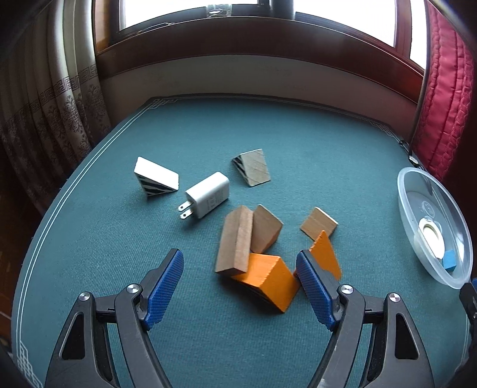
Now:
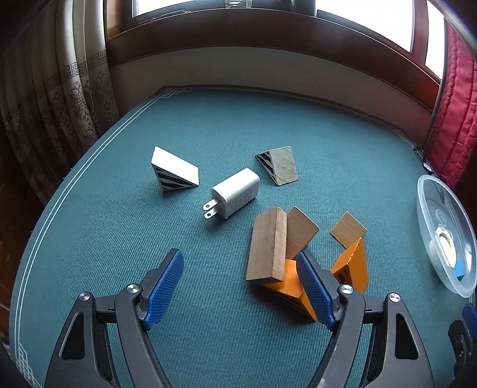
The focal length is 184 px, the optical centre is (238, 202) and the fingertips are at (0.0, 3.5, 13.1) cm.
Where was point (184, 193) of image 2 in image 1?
[165, 197]
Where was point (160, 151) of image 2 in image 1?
[143, 160]
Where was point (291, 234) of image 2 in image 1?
[256, 230]
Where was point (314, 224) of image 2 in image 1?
[277, 220]
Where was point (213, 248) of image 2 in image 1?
[188, 245]
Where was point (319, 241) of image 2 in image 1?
[288, 236]
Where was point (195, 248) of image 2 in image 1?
[173, 245]
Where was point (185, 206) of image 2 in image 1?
[165, 209]
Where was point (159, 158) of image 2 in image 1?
[142, 167]
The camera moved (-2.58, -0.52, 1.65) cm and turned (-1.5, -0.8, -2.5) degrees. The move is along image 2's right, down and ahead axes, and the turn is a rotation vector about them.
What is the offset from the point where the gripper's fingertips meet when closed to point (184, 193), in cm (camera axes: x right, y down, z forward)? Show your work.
In image 1: (165, 197)
Lens distortion: too large to triangulate
Estimated depth ≈ 19.2 cm
Right of the camera ≈ -5.8 cm
Down from the camera ≈ -1.0 cm
From the fingertips = (right, down, depth) - fingertips = (-5.8, -1.0, 19.2) - (0.0, 3.5, 13.1) = (-5.8, -4.5, 6.1) cm
Between the fingers? no
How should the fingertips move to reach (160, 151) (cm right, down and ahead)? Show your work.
In image 1: (143, 160)
Lens distortion: too large to triangulate
Estimated depth ≈ 17.8 cm
Right of the camera ≈ -8.3 cm
Down from the camera ≈ -5.5 cm
From the fingertips = (right, down, depth) - fingertips = (-8.3, -5.5, 17.8) - (0.0, 3.5, 13.1) = (-8.3, -9.0, 4.7) cm
Between the fingers? no
